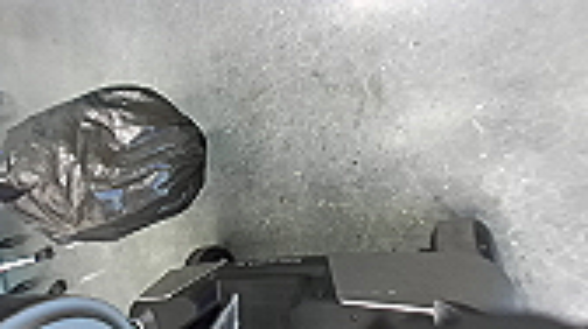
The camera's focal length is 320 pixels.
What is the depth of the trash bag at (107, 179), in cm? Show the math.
Real span ~ 23.2 cm
Endpoints: (73, 98), (129, 229)
Span in the image = sqrt((129 - 73)**2 + (229 - 98)**2) = 142 px
Depth = focal length * real span / span in the image = 320 * 23.2 / 142 = 52.3 cm
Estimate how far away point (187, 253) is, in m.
0.94
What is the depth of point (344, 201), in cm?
64.3
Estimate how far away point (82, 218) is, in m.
0.50
